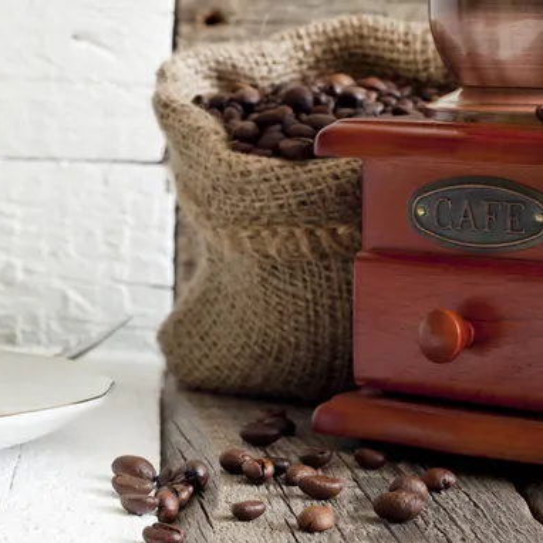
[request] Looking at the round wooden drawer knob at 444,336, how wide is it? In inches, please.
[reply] 0.6 in
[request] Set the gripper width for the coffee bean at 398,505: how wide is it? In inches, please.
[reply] 0.4 in
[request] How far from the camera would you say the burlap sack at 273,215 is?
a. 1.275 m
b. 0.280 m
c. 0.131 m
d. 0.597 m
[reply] d
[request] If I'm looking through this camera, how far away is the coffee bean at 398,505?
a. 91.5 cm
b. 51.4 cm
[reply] b
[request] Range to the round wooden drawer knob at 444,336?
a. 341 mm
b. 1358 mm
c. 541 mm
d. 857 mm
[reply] c
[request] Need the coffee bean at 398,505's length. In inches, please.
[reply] 0.5 in
